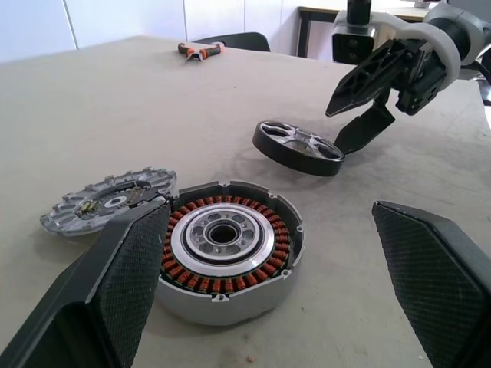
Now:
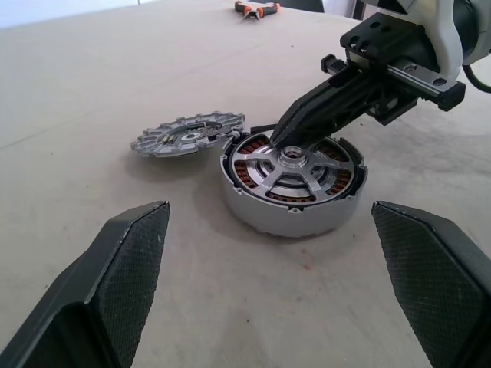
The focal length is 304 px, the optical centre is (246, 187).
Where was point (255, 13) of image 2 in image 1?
[197, 55]
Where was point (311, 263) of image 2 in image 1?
[256, 352]
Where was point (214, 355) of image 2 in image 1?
out of view
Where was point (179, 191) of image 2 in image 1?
hidden
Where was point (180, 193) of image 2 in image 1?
hidden
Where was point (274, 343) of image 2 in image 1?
out of view
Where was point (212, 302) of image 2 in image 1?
out of view
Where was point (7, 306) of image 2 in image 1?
out of view
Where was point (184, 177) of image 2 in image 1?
hidden
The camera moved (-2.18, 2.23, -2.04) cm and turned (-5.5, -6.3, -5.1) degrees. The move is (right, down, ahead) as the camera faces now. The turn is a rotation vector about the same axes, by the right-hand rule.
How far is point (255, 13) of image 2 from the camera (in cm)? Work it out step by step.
Match in image 1: (197, 55)
Lens distortion: small
Corrected for the turn = (197, 55) rotated by (5.5, 6.3, 5.1) degrees = (243, 18)
Shift in x = 243 - 255 = -12 px
Pixels from centre = 243 - 246 = -3 px
Depth = (focal length * move right - pixels from centre * move ahead) / shift = (304 * (-2.18) - (-3) * (-2.04)) / (-12) = (-662.72 - 6.12) / (-12) = -668.84 / (-12) = 55.7 cm
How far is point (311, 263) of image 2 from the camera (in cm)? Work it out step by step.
Match in image 1: (256, 352)
Lens distortion: small
Corrected for the turn = (256, 352) rotated by (5.5, 6.3, 5.1) degrees = (276, 319)
Shift in y = 319 - 263 = 56 px
Pixels from centre = 319 - 187 = 132 px
Depth = (focal length * move down - pixels from centre * move ahead) / shift = (304 * 2.23 - 132 * (-2.04)) / 56 = (677.92 - (-269.28)) / 56 = 947.2 / 56 = 16.9 cm
